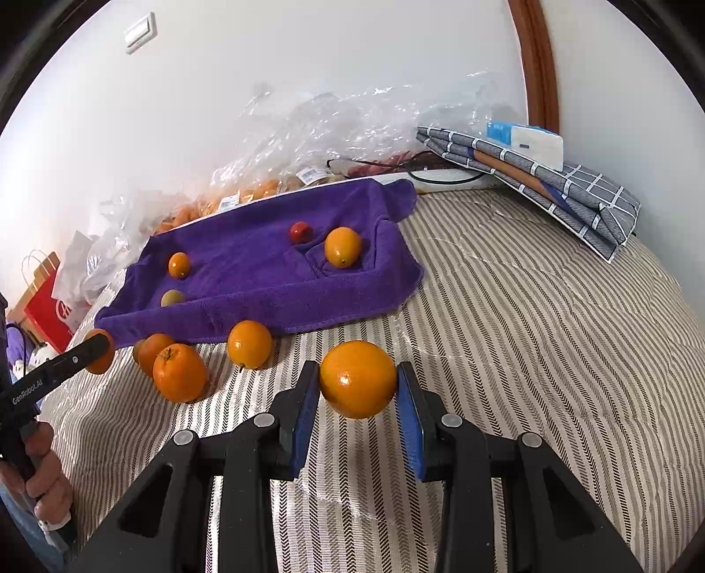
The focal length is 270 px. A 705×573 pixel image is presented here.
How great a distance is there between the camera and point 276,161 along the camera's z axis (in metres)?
0.424

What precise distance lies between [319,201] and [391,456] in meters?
0.299

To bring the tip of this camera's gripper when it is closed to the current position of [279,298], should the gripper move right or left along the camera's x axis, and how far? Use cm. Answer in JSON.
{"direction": "left", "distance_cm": 5.4}

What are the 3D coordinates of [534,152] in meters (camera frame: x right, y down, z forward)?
(0.246, -0.206, 0.277)

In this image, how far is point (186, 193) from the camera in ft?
1.548

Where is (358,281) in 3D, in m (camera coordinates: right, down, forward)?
(0.000, -0.012, 0.171)

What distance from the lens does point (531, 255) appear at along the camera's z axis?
0.695 feet

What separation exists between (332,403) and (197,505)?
68 millimetres

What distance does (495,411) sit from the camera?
12.4 cm

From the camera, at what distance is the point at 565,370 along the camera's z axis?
0.420 ft

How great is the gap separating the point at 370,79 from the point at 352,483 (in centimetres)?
56.2

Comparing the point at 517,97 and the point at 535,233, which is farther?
the point at 517,97

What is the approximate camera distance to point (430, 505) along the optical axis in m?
0.095

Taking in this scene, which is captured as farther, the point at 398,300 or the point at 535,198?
the point at 535,198

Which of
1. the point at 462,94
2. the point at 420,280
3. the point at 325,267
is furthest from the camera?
the point at 462,94

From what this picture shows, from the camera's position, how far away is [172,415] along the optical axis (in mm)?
152

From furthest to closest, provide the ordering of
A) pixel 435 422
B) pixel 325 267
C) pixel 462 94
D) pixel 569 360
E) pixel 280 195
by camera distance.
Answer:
pixel 462 94 → pixel 280 195 → pixel 325 267 → pixel 569 360 → pixel 435 422

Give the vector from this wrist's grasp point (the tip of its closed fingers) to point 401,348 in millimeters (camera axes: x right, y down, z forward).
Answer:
(27, -6, 39)

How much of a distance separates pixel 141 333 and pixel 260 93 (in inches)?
17.83

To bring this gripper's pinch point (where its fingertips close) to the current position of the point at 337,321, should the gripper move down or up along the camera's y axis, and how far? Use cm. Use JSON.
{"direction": "up", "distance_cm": 2.2}

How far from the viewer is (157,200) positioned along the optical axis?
1.226 ft

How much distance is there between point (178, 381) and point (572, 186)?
14.63 inches

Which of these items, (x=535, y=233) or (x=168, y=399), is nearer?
(x=168, y=399)

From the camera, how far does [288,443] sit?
66 millimetres

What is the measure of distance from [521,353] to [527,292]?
6.1 centimetres

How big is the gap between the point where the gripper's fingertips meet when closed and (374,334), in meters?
0.056

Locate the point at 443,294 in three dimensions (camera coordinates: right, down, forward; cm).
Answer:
(6.5, -0.5, 19.8)
